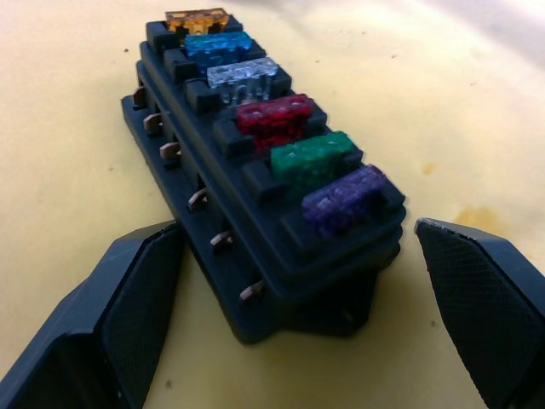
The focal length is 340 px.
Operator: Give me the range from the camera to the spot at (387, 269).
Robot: 10.3 centimeters
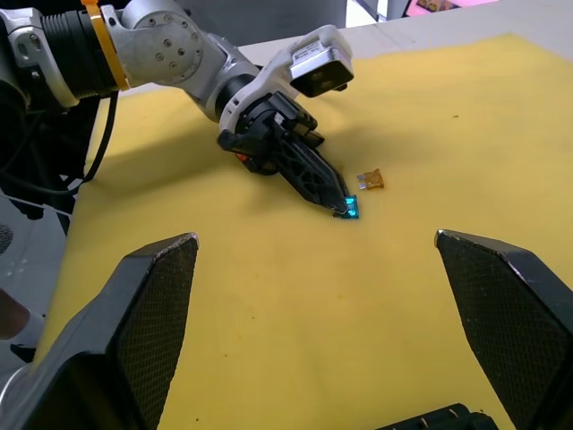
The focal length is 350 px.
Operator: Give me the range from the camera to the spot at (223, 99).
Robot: 29.8 centimeters
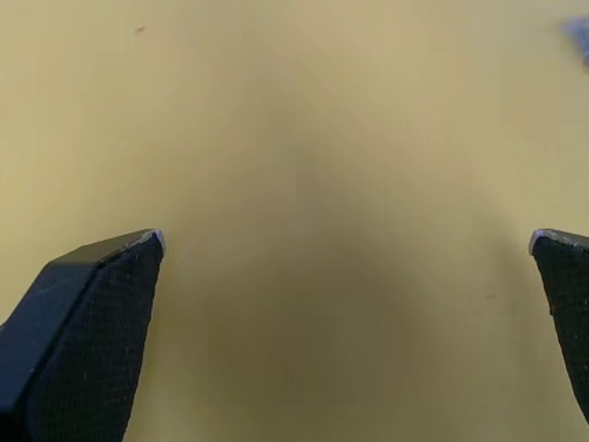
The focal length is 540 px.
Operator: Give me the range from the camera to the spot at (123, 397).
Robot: 8.4 centimeters
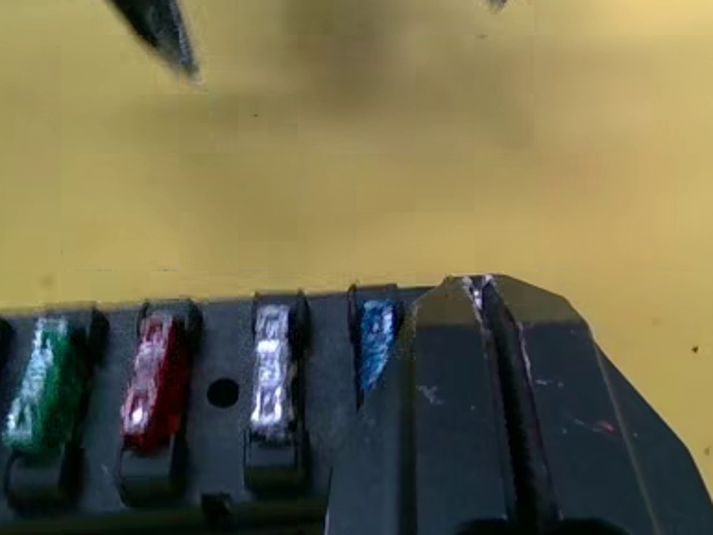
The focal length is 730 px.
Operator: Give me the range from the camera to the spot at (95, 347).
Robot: 13.7 centimeters
